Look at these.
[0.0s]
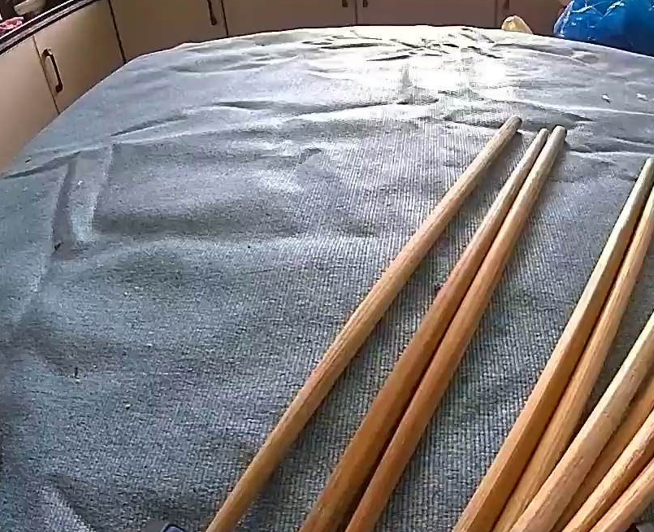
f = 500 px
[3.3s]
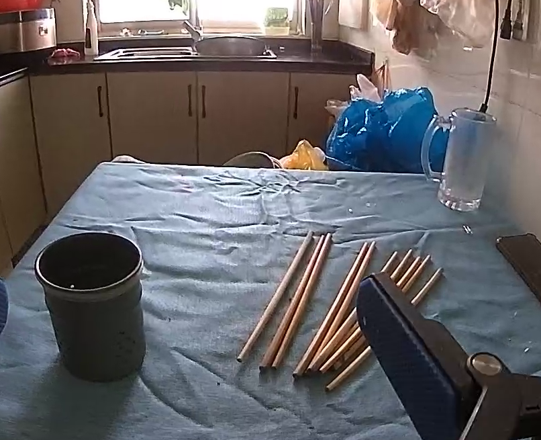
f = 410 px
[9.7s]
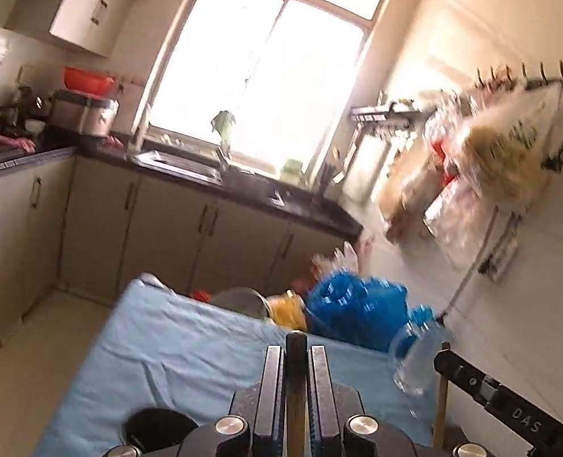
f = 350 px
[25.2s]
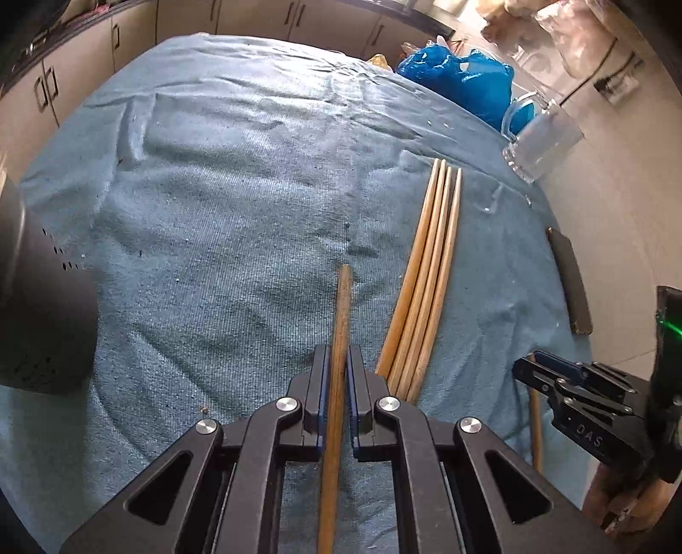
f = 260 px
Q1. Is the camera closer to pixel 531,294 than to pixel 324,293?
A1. No

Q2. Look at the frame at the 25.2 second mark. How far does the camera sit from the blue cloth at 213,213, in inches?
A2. 5.4 in

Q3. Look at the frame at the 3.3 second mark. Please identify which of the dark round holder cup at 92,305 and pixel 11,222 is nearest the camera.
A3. The dark round holder cup at 92,305

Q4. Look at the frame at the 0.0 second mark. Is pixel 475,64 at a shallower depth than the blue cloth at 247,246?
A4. No

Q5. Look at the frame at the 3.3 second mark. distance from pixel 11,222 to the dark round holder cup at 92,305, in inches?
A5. 57.3 in

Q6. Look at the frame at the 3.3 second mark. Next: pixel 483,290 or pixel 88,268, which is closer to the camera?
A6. Pixel 88,268

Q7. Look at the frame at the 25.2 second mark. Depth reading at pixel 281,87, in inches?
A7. 8.2 in

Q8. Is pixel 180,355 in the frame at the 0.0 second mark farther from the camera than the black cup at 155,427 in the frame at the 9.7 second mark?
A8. No

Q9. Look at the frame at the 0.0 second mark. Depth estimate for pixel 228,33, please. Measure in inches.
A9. 52.7 in

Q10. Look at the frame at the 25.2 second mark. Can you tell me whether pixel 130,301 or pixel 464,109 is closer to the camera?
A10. Pixel 130,301

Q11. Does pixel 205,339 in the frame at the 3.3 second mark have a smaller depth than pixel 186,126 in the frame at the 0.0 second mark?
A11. No

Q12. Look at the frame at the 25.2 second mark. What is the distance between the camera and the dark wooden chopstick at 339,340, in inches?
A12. 5.2 in

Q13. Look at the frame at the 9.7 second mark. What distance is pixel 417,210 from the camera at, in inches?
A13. 45.1 in

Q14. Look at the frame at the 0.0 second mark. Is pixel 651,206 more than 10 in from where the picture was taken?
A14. No

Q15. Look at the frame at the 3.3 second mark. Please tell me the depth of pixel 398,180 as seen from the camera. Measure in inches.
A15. 28.7 in

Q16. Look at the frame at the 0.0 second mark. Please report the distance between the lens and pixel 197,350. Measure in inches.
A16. 6.1 in

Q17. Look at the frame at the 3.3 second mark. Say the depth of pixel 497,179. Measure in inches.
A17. 31.9 in

